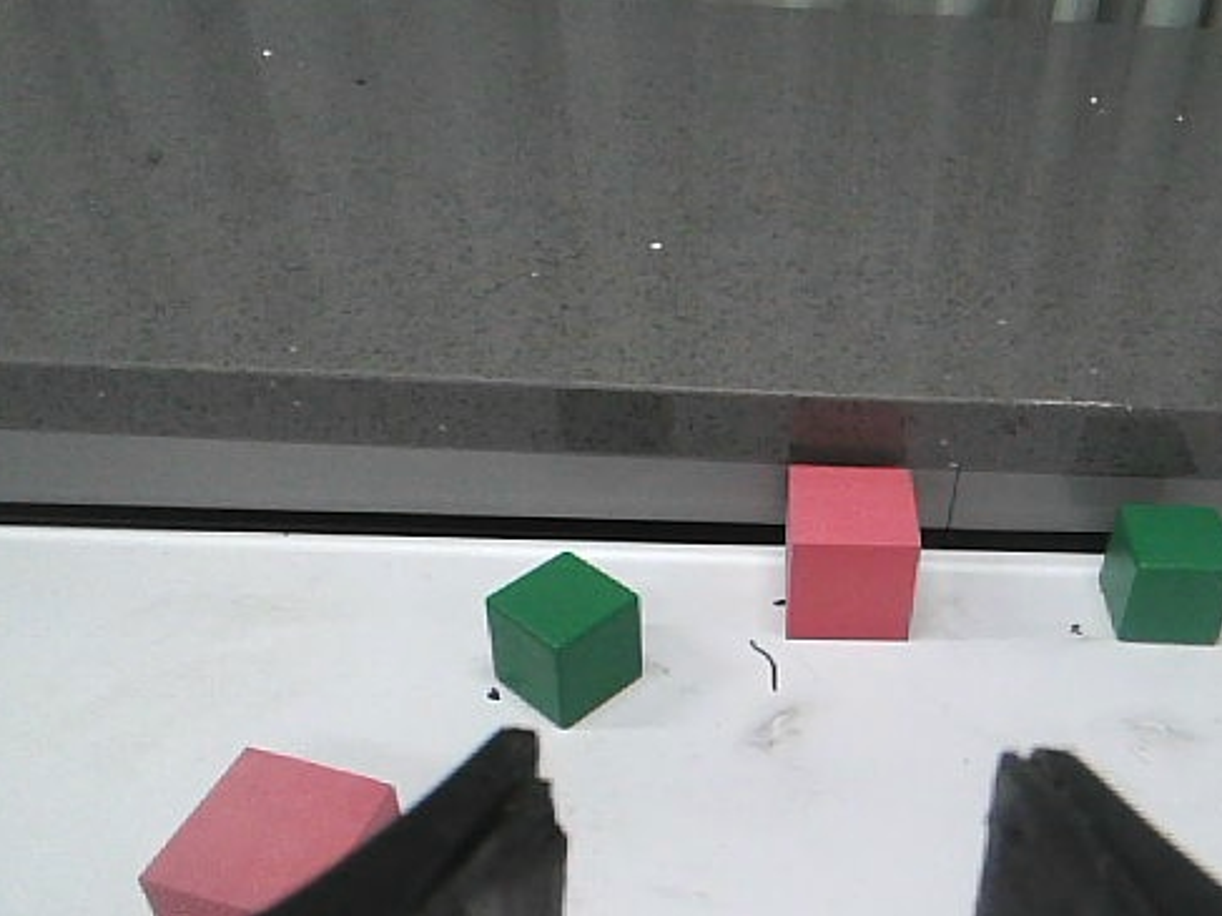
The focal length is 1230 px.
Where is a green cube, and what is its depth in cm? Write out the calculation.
Position in the image: (568, 623)
Edge pixels: (503, 679), (628, 591)
Size in pixels = √((628 - 503)² + (679 - 591)²) = 153 px
Physical size ≈ 7.0 cm
Depth = focal length · physical size / size in pixels = 1230 · 7.0 / 153 = 56.3 cm
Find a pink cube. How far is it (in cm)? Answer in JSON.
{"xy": [282, 816], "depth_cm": 42.5}
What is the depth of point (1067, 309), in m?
0.661
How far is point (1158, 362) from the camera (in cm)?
62.3
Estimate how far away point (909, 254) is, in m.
0.705
